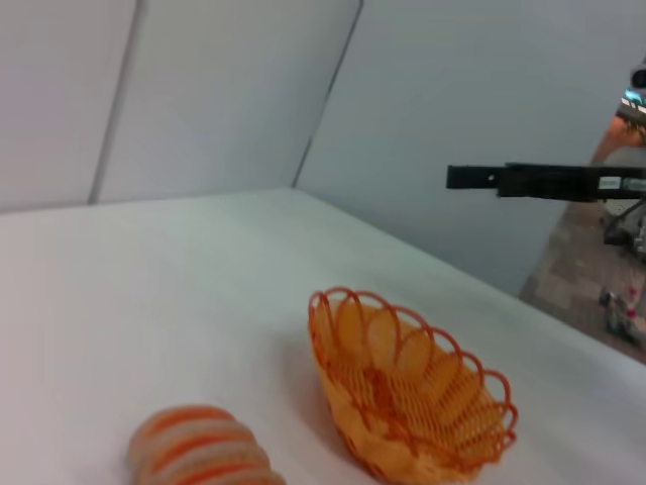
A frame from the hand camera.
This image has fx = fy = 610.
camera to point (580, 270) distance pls 4.216 m
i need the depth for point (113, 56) 0.529 m
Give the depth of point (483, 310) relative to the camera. 0.764 m
